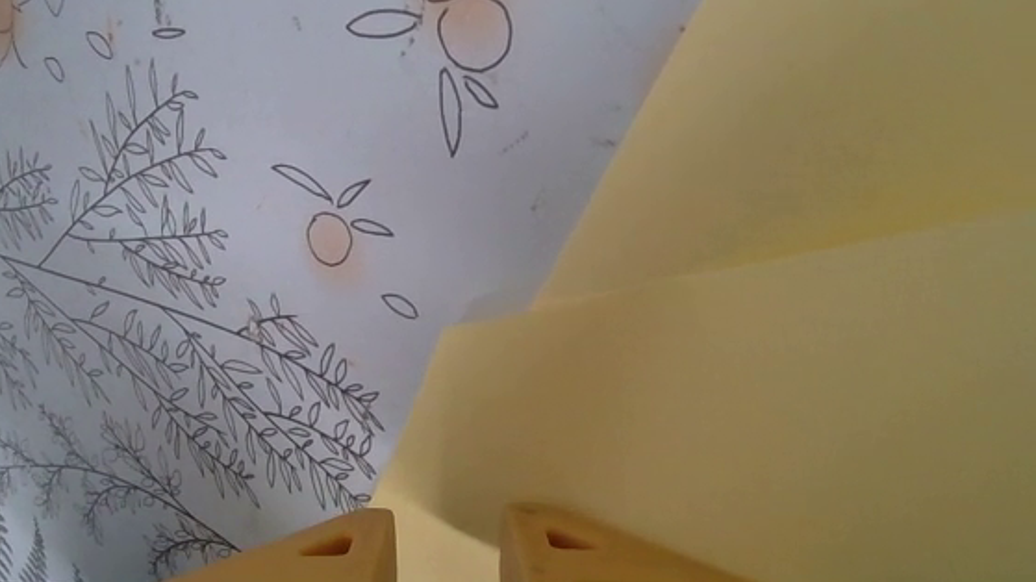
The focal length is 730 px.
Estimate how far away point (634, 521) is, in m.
0.082
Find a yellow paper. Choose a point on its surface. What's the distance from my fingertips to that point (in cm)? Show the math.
Where the fingertips would meet: at (449, 542), depth ~ 9.4 cm
Yellow paper: at (844, 93), depth ~ 6.3 cm
Ahead = object depth - fingertip depth = 6.3 - 9.4 = -3.1 cm
Right of the fingertips ~ 3.4 cm
Down from the fingertips ~ -5.0 cm
Distance = sqrt(ahead**2 + right**2 + down**2) = sqrt((-3.1)**2 + 3.4**2 + (-5.0)**2) = 6.8 cm
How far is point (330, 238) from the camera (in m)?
0.105
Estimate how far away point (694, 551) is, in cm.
7.8
